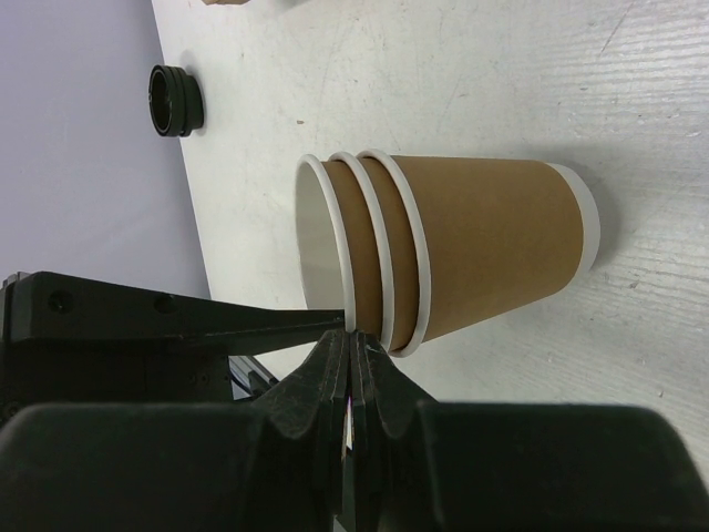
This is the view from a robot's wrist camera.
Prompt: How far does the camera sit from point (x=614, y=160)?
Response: about 189 millimeters

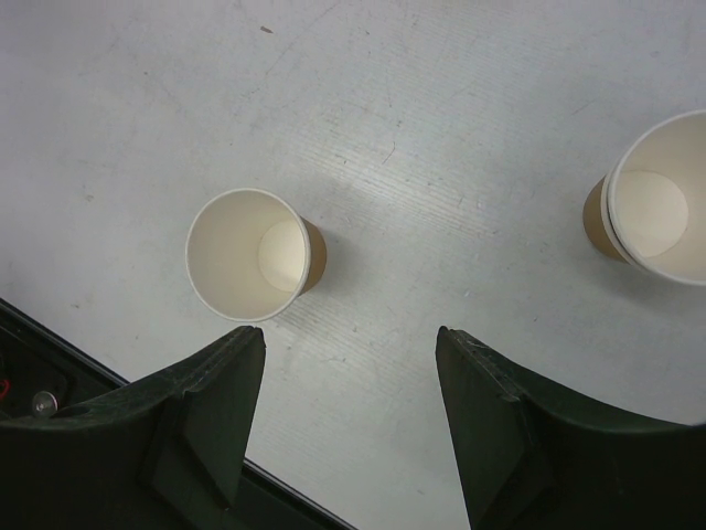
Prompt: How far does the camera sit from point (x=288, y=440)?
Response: about 370 millimeters

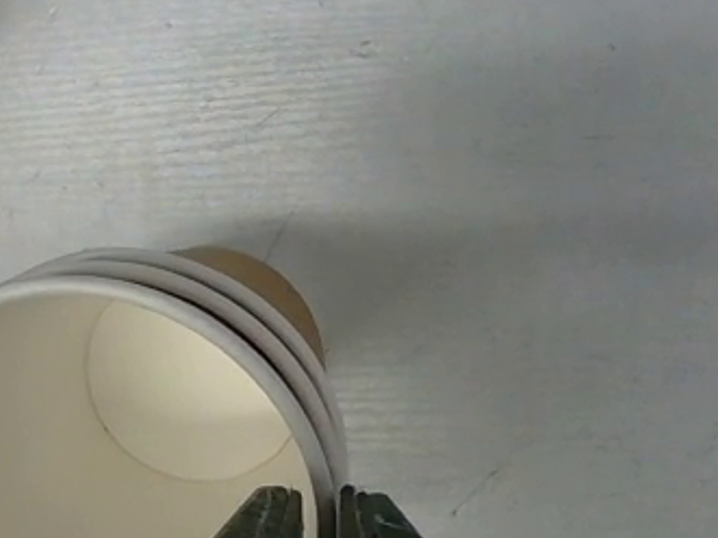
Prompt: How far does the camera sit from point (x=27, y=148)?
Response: about 252 millimeters

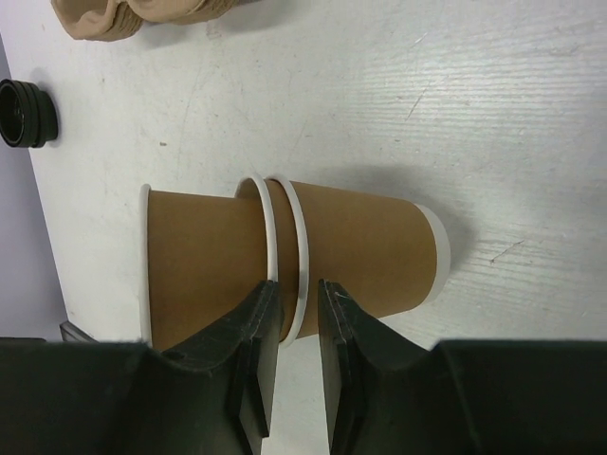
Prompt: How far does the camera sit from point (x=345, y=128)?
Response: about 252 millimeters

